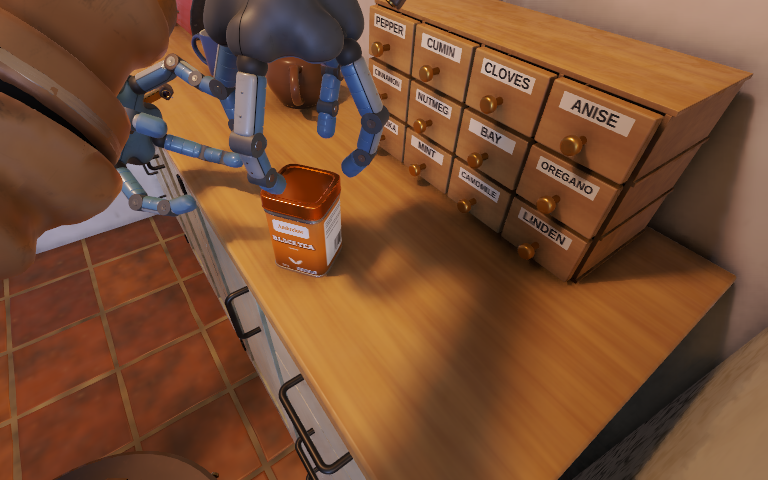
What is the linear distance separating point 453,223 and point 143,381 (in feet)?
4.097

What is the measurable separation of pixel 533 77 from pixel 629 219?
8.50 inches

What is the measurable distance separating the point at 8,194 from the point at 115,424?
1418 mm

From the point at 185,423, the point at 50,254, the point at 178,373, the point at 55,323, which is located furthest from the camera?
the point at 50,254

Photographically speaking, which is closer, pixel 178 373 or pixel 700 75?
pixel 700 75

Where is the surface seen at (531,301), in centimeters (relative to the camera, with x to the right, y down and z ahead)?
(18.6, 7.8, 48.5)

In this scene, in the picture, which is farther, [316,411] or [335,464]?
[316,411]

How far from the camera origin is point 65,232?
169.2 centimetres

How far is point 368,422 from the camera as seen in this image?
369 mm

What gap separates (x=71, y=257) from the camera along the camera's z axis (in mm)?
1667

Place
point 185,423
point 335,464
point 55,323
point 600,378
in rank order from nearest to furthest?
point 600,378 → point 335,464 → point 185,423 → point 55,323

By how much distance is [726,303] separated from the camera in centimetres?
56.3

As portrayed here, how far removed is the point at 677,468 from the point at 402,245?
37.6cm

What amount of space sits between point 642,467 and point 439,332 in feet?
1.044

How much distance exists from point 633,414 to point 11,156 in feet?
3.210

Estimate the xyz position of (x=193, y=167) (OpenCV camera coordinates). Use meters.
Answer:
(-0.330, -0.126, 0.666)

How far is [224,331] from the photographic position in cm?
143.6

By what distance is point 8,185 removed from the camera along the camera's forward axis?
107 millimetres

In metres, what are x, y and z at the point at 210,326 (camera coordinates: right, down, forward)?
(-0.655, 0.327, 1.451)

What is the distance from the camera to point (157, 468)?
2.813 ft

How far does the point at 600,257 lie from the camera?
0.520 metres

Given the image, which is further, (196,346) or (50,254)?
(50,254)

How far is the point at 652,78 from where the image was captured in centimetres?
40.3
